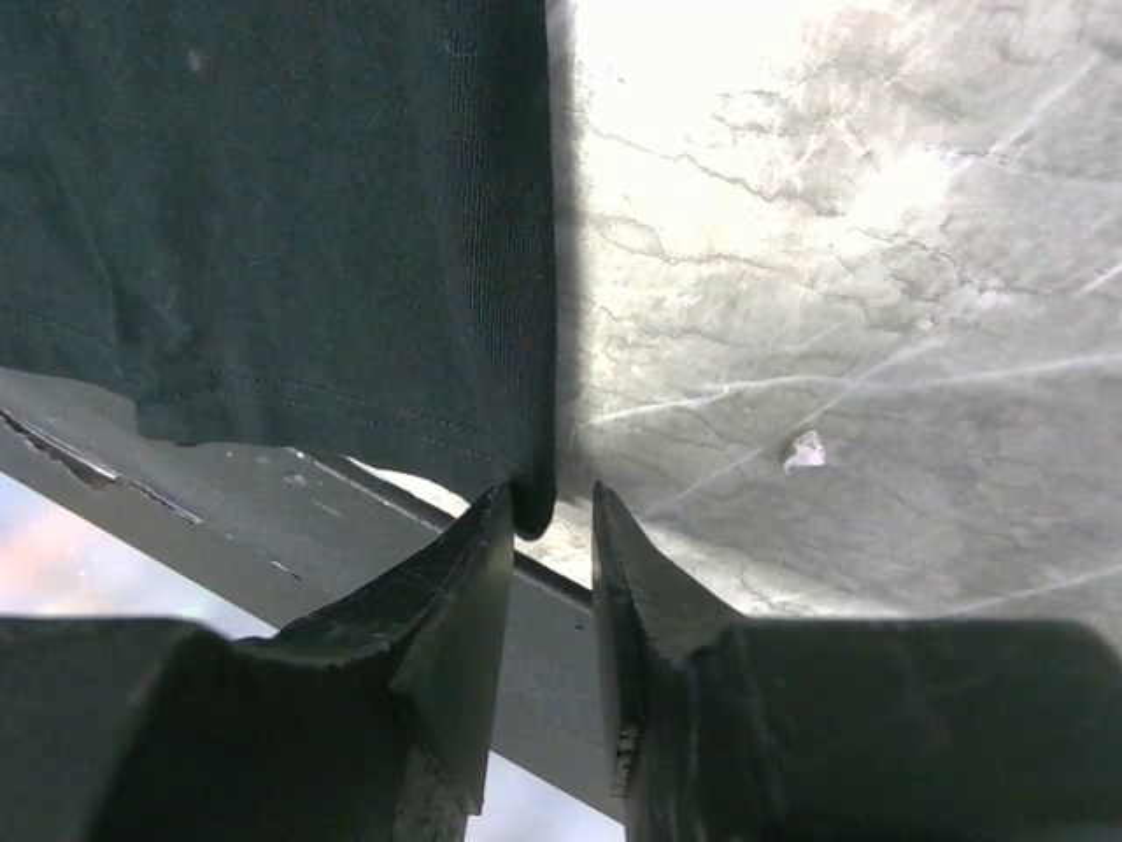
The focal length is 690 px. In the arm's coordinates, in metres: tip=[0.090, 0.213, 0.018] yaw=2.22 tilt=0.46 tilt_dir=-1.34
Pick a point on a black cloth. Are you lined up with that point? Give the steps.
Black cloth: at (277, 209)
Spot straight below the gripper: (550, 502)
Offset right in the image ≈ -0.060 m
Offset up in the image ≈ 0.055 m
Image right, in the arm's axes = (cos(yaw), sin(yaw)) = (cos(2.22), sin(2.22)) = (-0.605, 0.797)
Image up, in the arm's axes = (-sin(yaw), cos(yaw)) = (-0.797, -0.605)
Move = offset right · image right + offset up · image up = -0.060 · (-0.605, 0.797) + 0.055 · (-0.797, -0.605) = (-0.008, -0.081) m
New position = tip + move = (0.090, 0.213) + (-0.008, -0.081) = (0.082, 0.132) m
Length of the move = √((-0.008)² + (-0.081)²) = 0.081 m
Lined up (within 0.02 m)? 0.081 ≥ 0.02, so no
